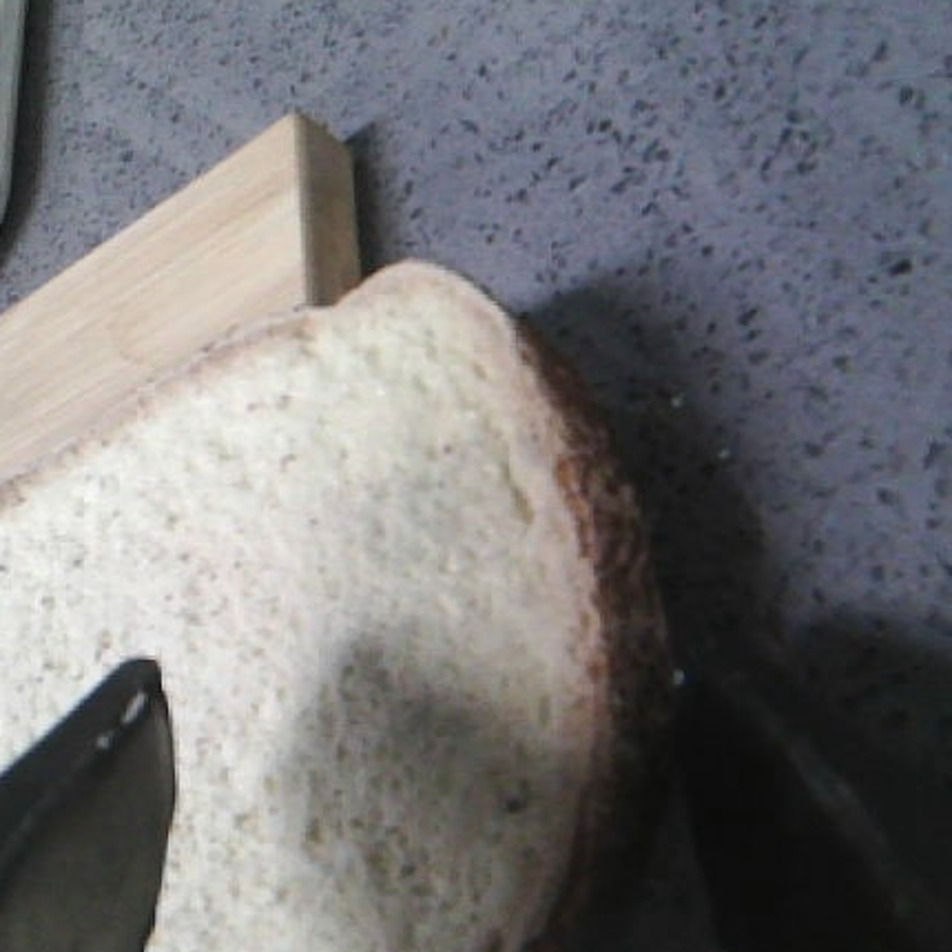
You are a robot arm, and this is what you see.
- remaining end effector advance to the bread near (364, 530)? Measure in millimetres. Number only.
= 30
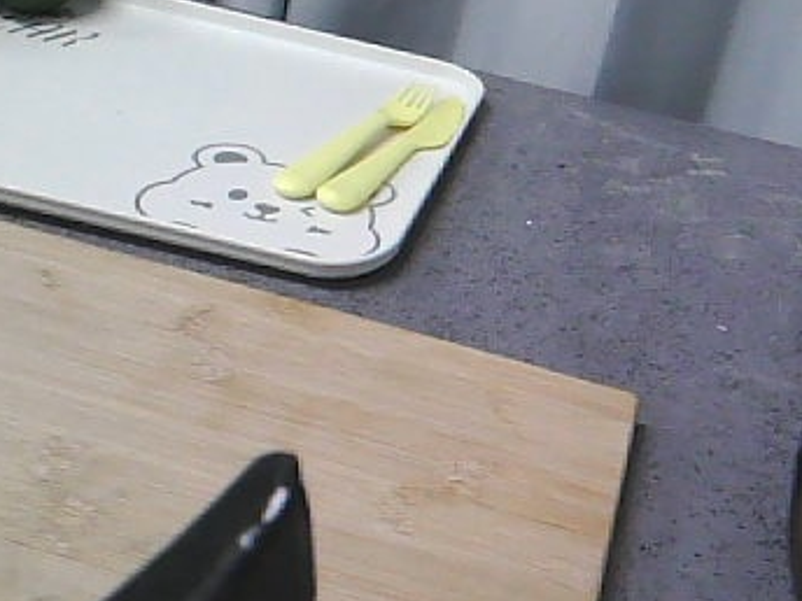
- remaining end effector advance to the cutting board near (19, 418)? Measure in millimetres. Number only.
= 229
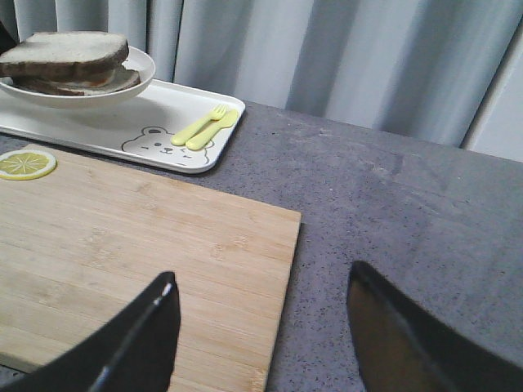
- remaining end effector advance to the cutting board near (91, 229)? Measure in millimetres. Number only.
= 231
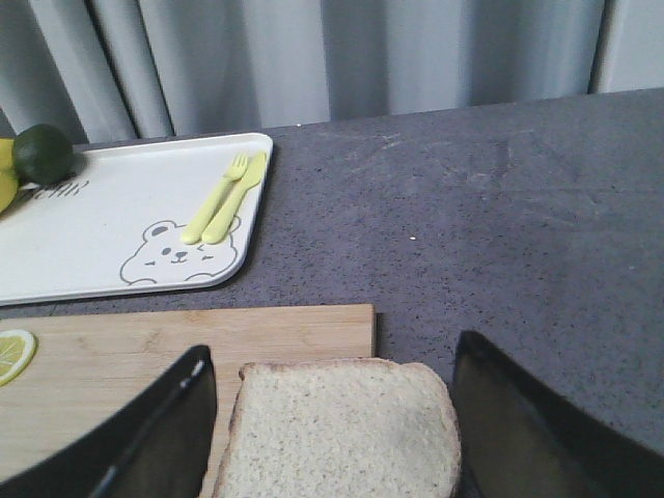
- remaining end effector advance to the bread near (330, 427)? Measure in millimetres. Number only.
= 149
